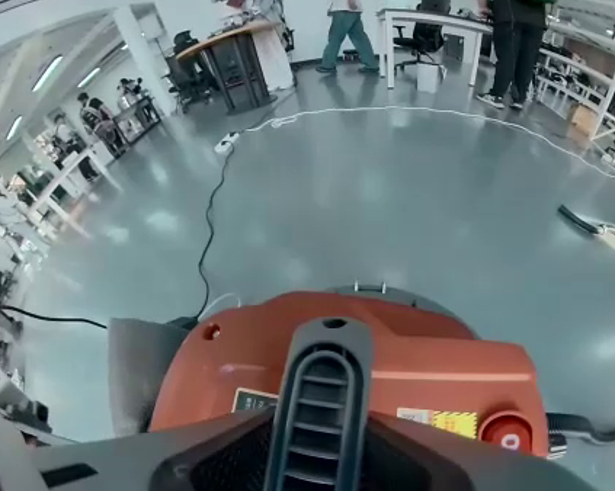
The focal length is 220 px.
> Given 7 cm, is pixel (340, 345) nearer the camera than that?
no
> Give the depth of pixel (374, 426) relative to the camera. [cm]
7.0 cm
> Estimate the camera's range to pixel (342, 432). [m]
0.071 m
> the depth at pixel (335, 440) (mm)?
70 mm
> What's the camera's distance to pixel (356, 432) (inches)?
2.8 in
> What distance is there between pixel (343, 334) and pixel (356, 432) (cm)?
4.5 cm
